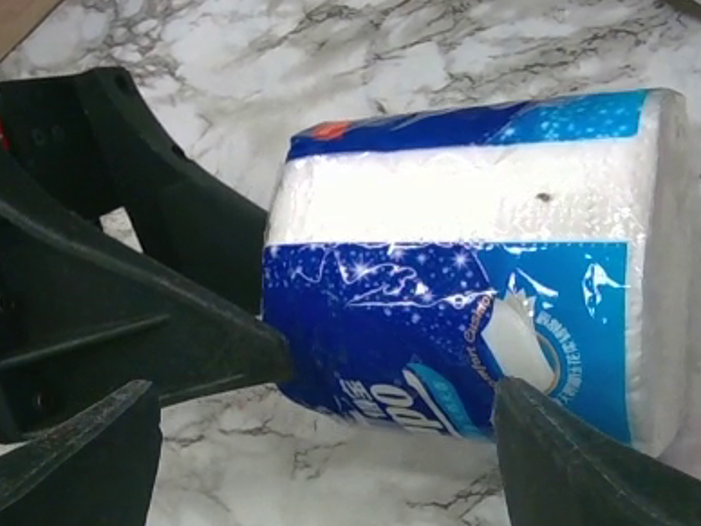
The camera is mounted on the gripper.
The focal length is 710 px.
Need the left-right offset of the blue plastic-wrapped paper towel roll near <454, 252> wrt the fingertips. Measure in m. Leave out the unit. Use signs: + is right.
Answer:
0.032
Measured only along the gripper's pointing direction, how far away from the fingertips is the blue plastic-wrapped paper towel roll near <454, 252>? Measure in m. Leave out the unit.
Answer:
0.044
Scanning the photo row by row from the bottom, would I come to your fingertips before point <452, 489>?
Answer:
no
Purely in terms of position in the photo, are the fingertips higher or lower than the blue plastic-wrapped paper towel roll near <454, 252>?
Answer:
lower
